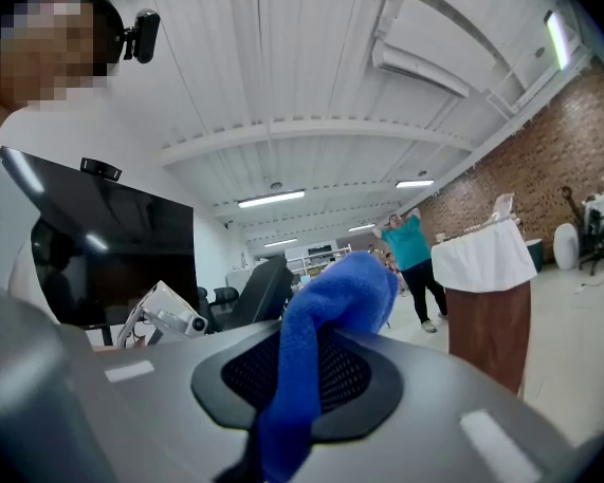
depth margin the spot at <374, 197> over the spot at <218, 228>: 0.9 m
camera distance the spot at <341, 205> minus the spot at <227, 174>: 2.1 m
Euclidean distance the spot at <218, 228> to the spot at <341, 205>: 3.4 m
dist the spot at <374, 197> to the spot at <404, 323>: 3.5 m
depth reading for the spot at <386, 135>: 2.0 m
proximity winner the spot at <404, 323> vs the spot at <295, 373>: The spot at <295, 373>
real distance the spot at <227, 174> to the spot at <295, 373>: 2.9 m
